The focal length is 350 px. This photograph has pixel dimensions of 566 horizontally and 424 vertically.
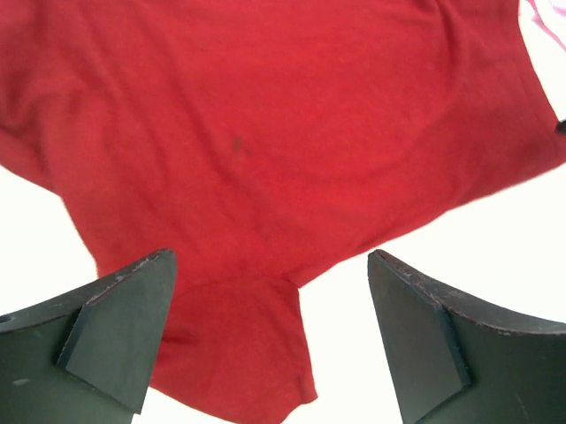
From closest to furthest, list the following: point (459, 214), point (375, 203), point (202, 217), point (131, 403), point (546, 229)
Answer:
point (131, 403) → point (202, 217) → point (375, 203) → point (459, 214) → point (546, 229)

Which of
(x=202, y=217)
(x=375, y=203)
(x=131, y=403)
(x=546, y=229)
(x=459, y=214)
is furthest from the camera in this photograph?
(x=546, y=229)

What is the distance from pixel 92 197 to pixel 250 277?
147 millimetres

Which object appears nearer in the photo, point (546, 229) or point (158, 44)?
point (158, 44)

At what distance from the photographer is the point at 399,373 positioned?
0.11 meters

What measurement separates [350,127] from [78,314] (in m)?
0.32

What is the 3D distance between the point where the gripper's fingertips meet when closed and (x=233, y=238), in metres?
0.17

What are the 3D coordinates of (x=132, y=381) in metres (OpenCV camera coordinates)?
(-0.048, 0.051, 0.107)

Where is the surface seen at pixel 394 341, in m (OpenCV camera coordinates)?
(0.037, 0.042, 0.115)

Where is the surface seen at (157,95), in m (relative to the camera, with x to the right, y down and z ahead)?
(-0.114, -0.108, 0.307)

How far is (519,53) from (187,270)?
47.6cm

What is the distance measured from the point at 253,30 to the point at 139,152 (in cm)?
16.5

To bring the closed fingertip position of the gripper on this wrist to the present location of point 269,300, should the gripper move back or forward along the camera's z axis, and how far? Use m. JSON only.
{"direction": "forward", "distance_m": 0.171}

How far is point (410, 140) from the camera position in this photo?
0.38m

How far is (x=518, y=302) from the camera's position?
1.317 feet

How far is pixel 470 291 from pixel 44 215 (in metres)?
0.43

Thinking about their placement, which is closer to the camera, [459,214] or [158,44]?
[158,44]

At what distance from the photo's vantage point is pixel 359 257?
35.3 centimetres

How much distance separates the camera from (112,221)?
0.27m

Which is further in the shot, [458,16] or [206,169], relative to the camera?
[458,16]

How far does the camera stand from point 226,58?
12.95 inches

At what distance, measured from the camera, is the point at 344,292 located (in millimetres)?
346

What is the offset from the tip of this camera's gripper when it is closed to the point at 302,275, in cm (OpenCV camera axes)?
(2.1, 3.9, 17.9)

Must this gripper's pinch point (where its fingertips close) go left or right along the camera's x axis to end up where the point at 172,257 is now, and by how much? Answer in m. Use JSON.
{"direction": "left", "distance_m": 0.042}

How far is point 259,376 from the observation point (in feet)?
1.01

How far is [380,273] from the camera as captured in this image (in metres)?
0.13

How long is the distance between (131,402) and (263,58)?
1.041 feet
